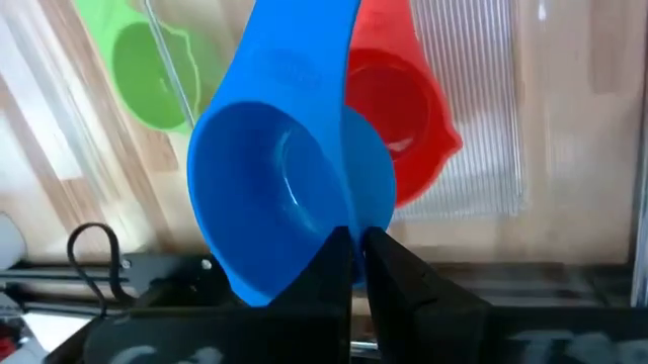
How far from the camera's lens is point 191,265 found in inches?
11.94

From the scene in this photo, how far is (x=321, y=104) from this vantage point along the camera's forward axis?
0.090m

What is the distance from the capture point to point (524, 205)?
0.210 m

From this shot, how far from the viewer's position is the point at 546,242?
0.215 meters

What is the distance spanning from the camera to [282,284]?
0.131 meters

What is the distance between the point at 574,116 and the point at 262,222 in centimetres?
18.0

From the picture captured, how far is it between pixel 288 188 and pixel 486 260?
166 mm

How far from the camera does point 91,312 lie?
40.8cm

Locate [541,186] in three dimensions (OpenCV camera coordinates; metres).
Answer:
(0.133, 0.001, 0.203)

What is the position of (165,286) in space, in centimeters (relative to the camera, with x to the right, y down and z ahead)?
(-14.6, 9.1, 29.4)

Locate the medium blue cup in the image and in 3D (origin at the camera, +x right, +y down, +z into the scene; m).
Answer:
(289,182), at (-0.017, -0.001, 0.146)

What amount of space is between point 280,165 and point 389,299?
87mm

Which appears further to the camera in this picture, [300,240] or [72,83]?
[72,83]

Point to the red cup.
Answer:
[399, 111]

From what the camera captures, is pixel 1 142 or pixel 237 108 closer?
pixel 237 108

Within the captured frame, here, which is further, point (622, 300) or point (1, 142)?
point (1, 142)

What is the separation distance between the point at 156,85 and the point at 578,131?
0.273m

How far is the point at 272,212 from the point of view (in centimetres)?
14.4

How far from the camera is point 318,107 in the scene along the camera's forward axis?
9.1 centimetres
